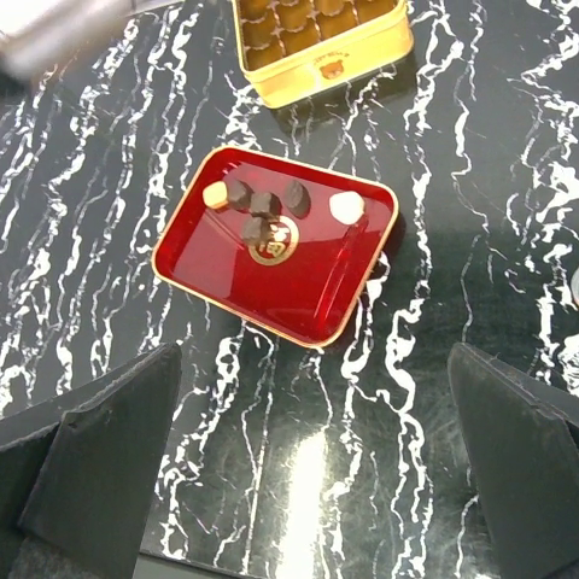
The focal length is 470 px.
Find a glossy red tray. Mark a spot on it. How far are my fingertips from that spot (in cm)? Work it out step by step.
Where the fingertips would meet: at (312, 356), depth ≈ 14.9 cm
Glossy red tray: at (302, 292), depth ≈ 45.7 cm
Forward = object depth − fingertip depth = 45.7 − 14.9 = 30.8 cm
Right of the fingertips ≈ -1.4 cm
Down from the fingertips ≈ -2.2 cm
Total distance = √(forward² + right² + down²) = √(30.8² + (-1.4)² + (-2.2)²) = 30.9 cm
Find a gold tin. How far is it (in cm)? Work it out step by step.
Location: (317, 63)
Edge pixels: (240, 54), (407, 54)
Span in the image = 407 − 240 = 167 px
Real span ≈ 18.2 cm
Depth = focal length × real span ÷ span in the image = 470 × 18.2 ÷ 167 = 51.2 cm
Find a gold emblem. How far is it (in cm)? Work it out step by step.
Location: (278, 250)
Edge pixels: (260, 262), (295, 223)
Span in the image = √((295 − 260)² + (262 − 223)²) = 52 px
Real span ≈ 5.4 cm
Depth = focal length × real span ÷ span in the image = 470 × 5.4 ÷ 52 = 48.8 cm
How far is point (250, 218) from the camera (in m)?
0.496
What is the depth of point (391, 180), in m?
0.466
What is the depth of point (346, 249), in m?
0.455
